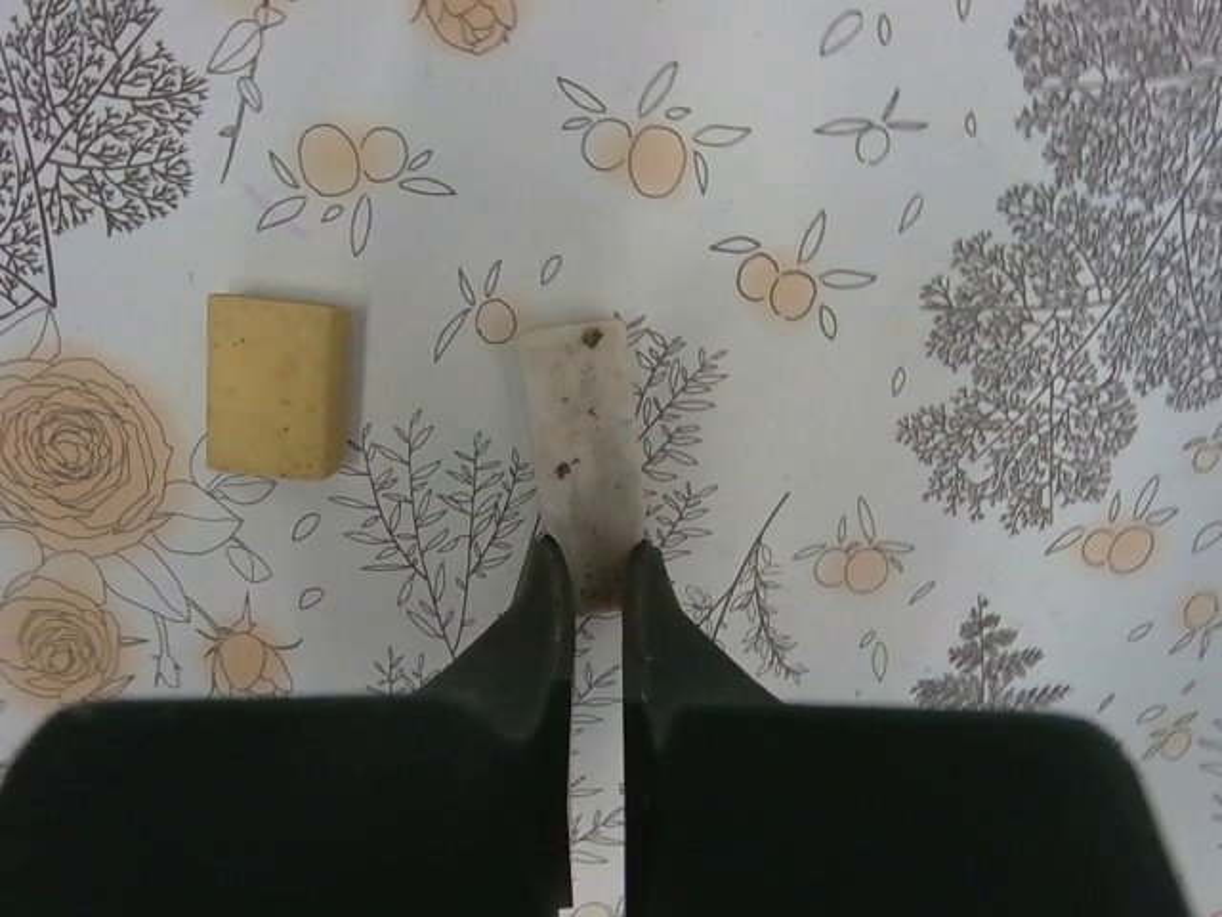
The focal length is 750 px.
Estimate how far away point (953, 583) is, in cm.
16.3
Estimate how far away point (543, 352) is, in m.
0.14
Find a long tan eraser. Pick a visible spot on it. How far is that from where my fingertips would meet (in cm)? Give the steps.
Where the fingertips would meet: pixel (604, 563), depth: about 14.9 cm
Long tan eraser: pixel (575, 363), depth: about 14.1 cm
Ahead = object depth - fingertip depth = 14.1 - 14.9 = -0.8 cm
Right of the fingertips: about -0.5 cm
Down from the fingertips: about -3.8 cm
Distance = sqrt(ahead^2 + right^2 + down^2) = sqrt((-0.8)^2 + (-0.5)^2 + (-3.8)^2) = 3.9 cm
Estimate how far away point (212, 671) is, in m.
0.16
